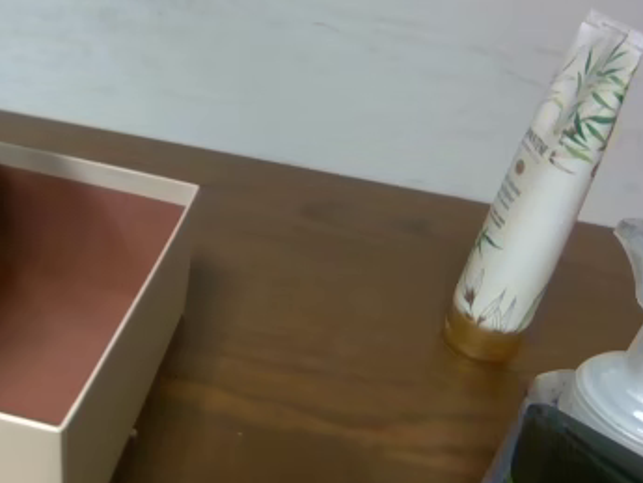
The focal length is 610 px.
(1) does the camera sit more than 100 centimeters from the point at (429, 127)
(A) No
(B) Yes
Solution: A
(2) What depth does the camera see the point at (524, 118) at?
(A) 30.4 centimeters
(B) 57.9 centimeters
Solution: B
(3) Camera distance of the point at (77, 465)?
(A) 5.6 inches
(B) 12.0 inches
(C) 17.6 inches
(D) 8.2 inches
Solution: D
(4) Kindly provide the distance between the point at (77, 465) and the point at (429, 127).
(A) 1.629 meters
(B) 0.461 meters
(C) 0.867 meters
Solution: B
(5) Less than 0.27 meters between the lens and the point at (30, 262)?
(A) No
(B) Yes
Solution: A
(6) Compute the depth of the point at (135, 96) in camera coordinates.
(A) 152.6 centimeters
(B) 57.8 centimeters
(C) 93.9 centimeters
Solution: B
